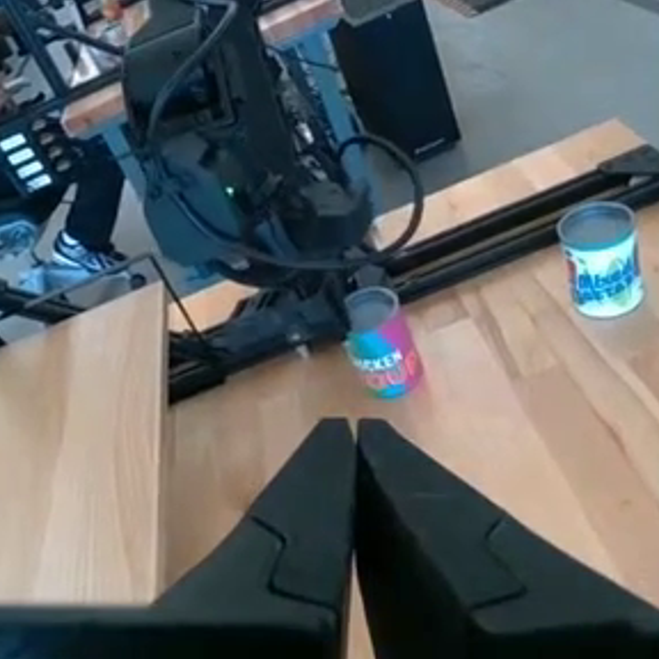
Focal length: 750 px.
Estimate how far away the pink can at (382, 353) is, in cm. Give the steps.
Real size ≈ 10.8 cm
Opposite edges: (358, 289), (399, 396)
Size in the image = √((399 − 358)² + (396 − 289)²) = 115 px
Distance from the camera = focal length × real size / size in the image = 750 × 10.8 / 115 = 70.4 cm
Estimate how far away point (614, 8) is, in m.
3.17
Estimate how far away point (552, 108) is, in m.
2.73
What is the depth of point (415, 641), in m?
0.08
